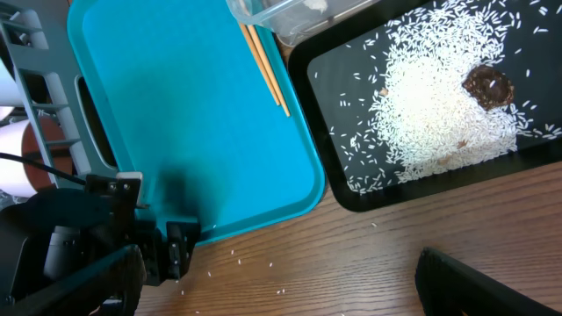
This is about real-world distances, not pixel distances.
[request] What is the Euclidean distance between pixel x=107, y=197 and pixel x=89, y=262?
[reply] Around 2.2 inches.
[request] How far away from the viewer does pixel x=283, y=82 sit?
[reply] Approximately 13.3 inches.
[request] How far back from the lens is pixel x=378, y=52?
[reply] Somewhere near 11.8 inches.
